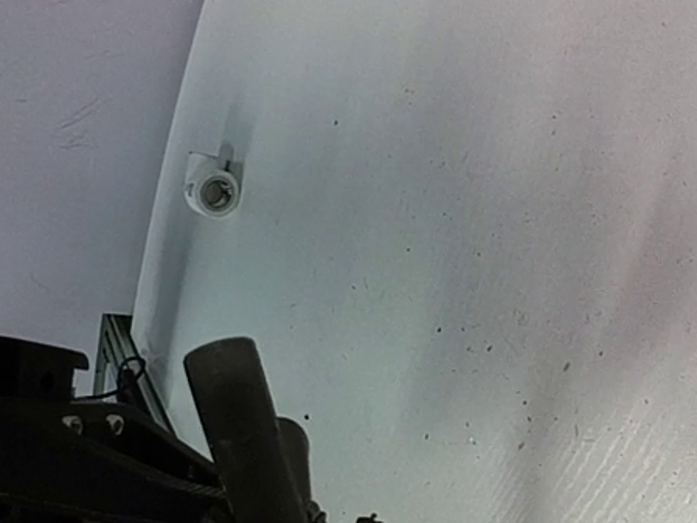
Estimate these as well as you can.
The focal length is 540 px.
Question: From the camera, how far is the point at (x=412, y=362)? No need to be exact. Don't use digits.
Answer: Twenty-five centimetres.

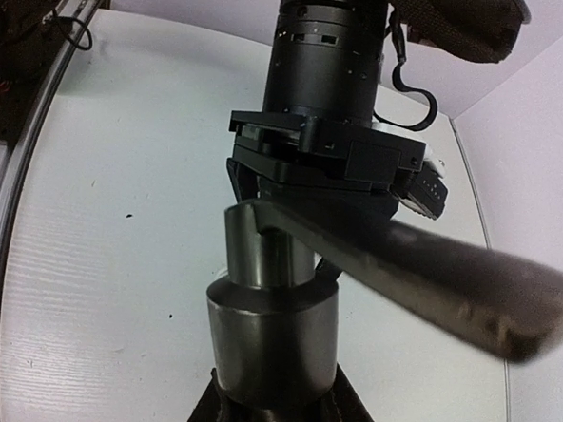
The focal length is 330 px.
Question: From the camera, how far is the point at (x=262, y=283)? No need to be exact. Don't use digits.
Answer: Seven centimetres.

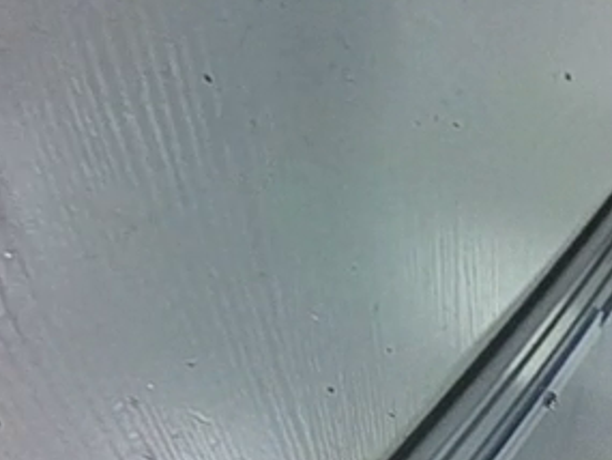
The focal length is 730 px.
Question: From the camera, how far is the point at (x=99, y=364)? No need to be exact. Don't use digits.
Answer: Eighteen centimetres.

